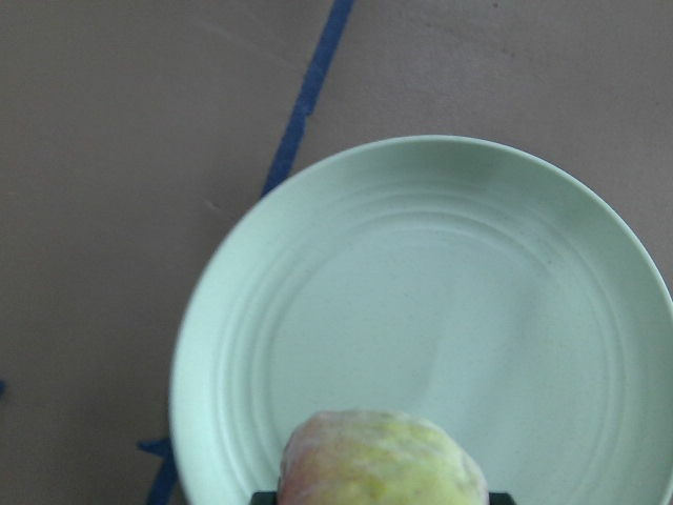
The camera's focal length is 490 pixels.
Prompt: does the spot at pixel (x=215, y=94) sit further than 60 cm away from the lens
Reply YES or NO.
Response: NO.

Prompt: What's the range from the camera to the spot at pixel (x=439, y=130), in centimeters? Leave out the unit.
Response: 25.9

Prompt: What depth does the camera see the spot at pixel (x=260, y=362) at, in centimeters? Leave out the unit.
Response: 24.3

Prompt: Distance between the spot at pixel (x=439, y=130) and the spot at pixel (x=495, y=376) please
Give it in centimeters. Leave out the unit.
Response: 13.0

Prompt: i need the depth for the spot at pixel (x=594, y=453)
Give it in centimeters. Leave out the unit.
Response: 23.6

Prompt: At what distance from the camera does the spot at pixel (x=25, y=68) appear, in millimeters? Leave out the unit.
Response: 255

